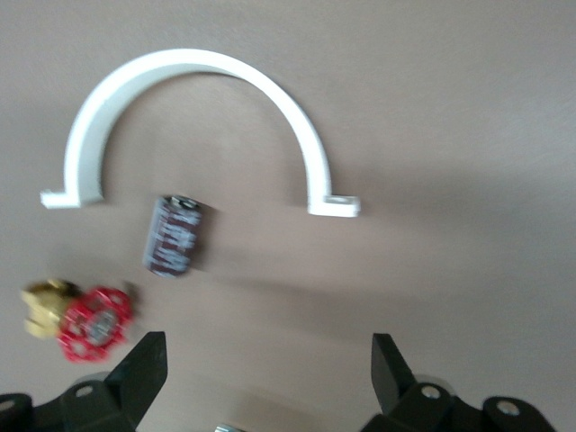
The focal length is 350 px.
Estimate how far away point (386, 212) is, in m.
0.220
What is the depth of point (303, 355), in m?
0.251
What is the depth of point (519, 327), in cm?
22.8
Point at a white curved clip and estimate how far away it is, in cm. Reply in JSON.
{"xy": [127, 83], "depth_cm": 20.2}
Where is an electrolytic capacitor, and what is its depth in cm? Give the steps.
Pixel: (176, 218)
Edge pixels: (163, 276), (181, 196)
Size in the image = sqrt((181 - 163)^2 + (276 - 196)^2) = 82 px
Physical size ≈ 5.1 cm
Depth = focal length * physical size / size in the image = 350 * 5.1 / 82 = 21.8 cm
